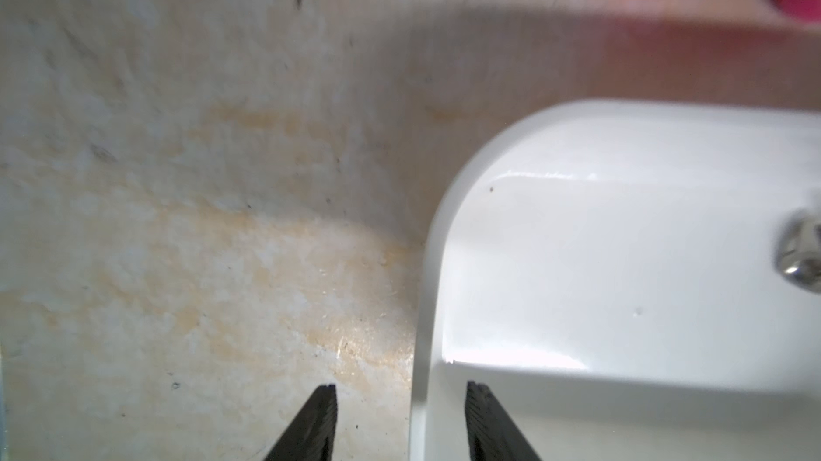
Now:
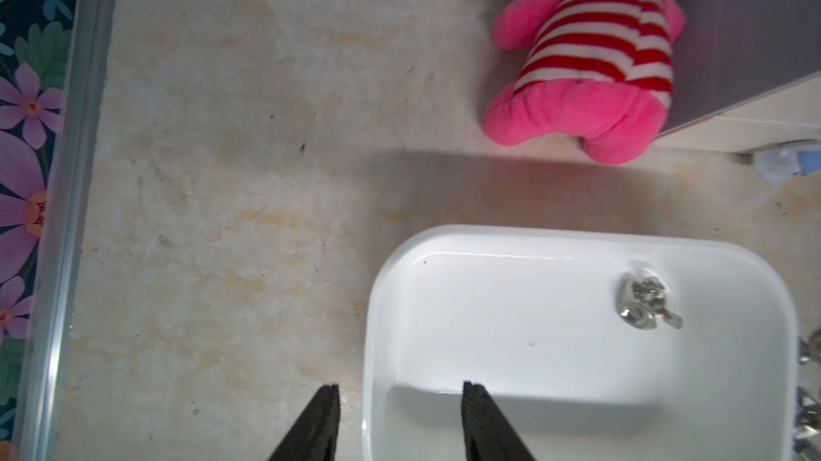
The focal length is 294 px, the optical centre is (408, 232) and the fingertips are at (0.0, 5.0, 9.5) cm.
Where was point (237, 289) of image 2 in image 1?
[214, 226]
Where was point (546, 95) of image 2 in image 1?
out of view
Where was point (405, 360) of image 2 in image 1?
[455, 327]
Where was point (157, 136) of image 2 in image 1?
out of view
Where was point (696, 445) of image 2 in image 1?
out of view
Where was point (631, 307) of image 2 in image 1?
[809, 260]
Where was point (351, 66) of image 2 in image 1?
out of view
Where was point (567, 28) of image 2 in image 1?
out of view
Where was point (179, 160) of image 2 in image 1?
[105, 21]
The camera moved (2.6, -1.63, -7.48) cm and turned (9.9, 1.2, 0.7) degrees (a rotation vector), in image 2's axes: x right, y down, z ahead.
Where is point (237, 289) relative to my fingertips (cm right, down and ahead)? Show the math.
Same point in image 1: (214, 226)
Lens distortion: small
Corrected for the turn = (214, 226) rotated by (-9.9, -1.2, -0.7) degrees = (203, 280)
Disparity in x = 203 - 237 = -34 px
Pixels from centre = 203 - 408 = -205 px
Depth = (focal length * move right - pixels from centre * move ahead) / disparity = (294 * 2.6 - (-205) * (-7.48)) / (-34) = (764.4 - 1533.4) / (-34) = -769 / (-34) = 22.6 cm
Right of the camera ≈ -13.2 cm
Down from the camera ≈ 4.1 cm
From the fingertips = (right, down, depth) - fingertips = (-13.2, 4.1, 22.6) - (0.0, 5.0, 9.5) = (-13.2, -0.9, 13.1) cm
Is that point where the fingertips would close? no
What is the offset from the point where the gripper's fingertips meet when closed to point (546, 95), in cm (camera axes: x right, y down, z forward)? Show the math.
Same point in image 1: out of view, so can't triangulate
Depth ≈ 17.2 cm
Right of the camera ≈ 8.1 cm
Down from the camera ≈ -7.6 cm
From the fingertips = (right, down, depth) - fingertips = (8.1, -7.6, 17.2) - (0.0, 5.0, 9.5) = (8.1, -12.6, 7.7) cm
Is that point where the fingertips would close? no
